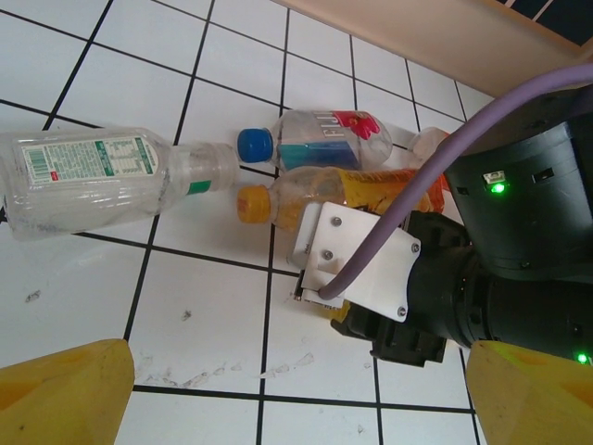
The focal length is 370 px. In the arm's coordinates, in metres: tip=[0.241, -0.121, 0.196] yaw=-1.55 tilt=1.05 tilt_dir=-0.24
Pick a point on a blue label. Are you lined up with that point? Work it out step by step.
Blue label: pixel (336, 153)
Where the gripper would land if lowered straight down: (181, 408)
Gap right in the picture ≈ 0.103 m
Gap up in the picture ≈ 0.219 m
Picture right, in the arm's axes = (cos(yaw), sin(yaw)) = (cos(-1.55), sin(-1.55)) = (0.021, -1.000)
Picture up, in the arm's axes = (-sin(yaw), cos(yaw)) = (1.000, 0.021)
Move = gap right × picture right + gap up × picture up = 0.103 × (0.021, -1.000) + 0.219 × (1.000, 0.021) = (0.221, -0.098) m
New position = tip + move = (0.241, -0.121) + (0.221, -0.098) = (0.462, -0.219) m
Distance to move = √(0.221² + (-0.098)²) = 0.242 m
Lined up (within 0.02 m)? 0.242 ≥ 0.02, so no
